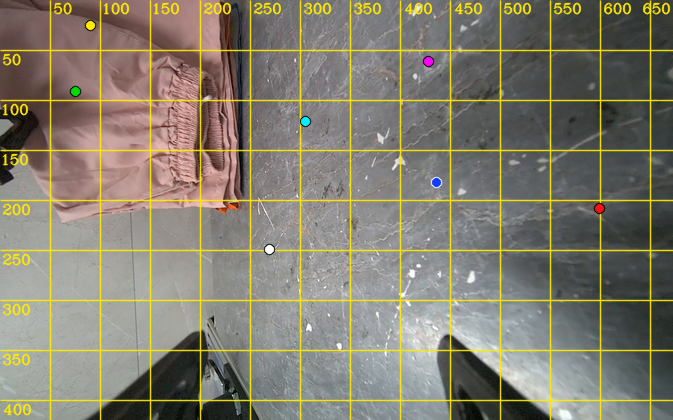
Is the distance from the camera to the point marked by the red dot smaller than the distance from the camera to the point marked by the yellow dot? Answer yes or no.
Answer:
Yes.
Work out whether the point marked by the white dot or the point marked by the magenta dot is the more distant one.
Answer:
Comparing the point marked by the magenta dot and the point marked by the white dot, the more distant object is the point marked by the white dot.
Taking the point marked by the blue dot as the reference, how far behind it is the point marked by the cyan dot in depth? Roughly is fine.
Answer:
With the point marked by the blue dot set to zero depth, the point marked by the cyan dot sits at 4 inches.
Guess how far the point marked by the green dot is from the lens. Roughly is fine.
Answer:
From the lens, the point marked by the green dot is about 13 inches away.
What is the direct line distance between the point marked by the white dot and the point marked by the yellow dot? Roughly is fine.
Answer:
The segment joining the point marked by the white dot and the point marked by the yellow dot has a length of 14 inches.
